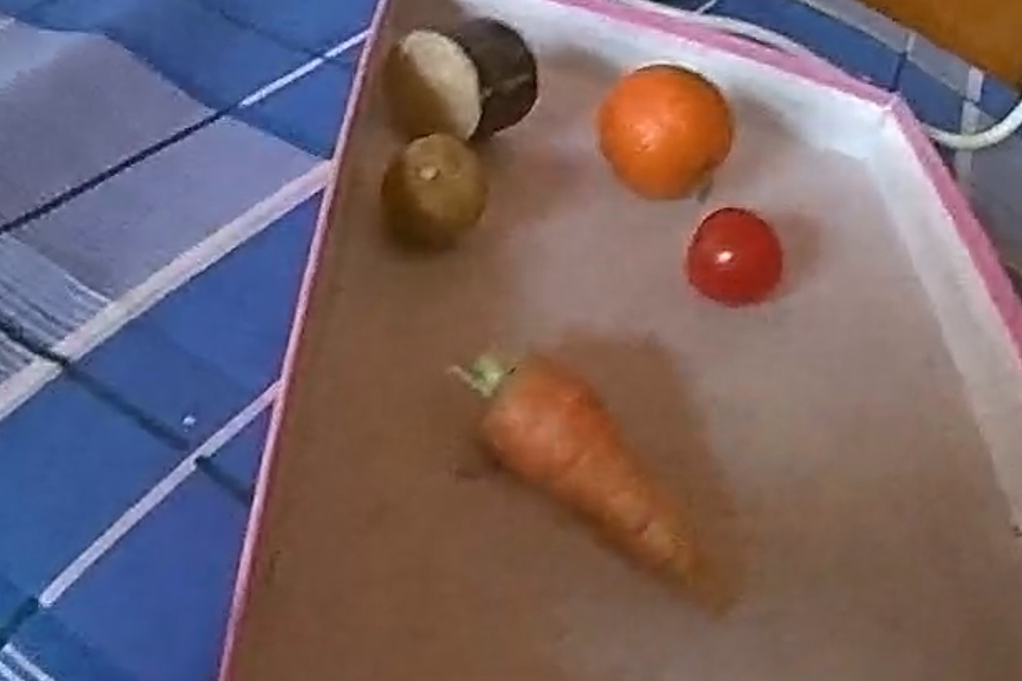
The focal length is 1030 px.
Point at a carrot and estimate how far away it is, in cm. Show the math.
Pixel: (595, 467)
Edges: (459, 366), (682, 525)
Size in the image = √((682 - 459)² + (525 - 366)²) = 274 px
Physical size ≈ 5.4 cm
Depth = focal length · physical size / size in the image = 1030 · 5.4 / 274 = 20.3 cm
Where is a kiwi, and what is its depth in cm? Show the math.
Pixel: (429, 190)
Edges: (420, 139), (448, 248)
Size in the image = √((448 - 420)² + (248 - 139)²) = 113 px
Physical size ≈ 2.8 cm
Depth = focal length · physical size / size in the image = 1030 · 2.8 / 113 = 25.5 cm
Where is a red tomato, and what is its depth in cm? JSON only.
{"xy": [733, 256], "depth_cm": 24.9}
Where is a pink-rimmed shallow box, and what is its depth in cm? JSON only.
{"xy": [939, 196], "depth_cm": 29.2}
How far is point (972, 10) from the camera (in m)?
0.473
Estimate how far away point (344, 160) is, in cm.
23.1
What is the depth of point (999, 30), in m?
0.470
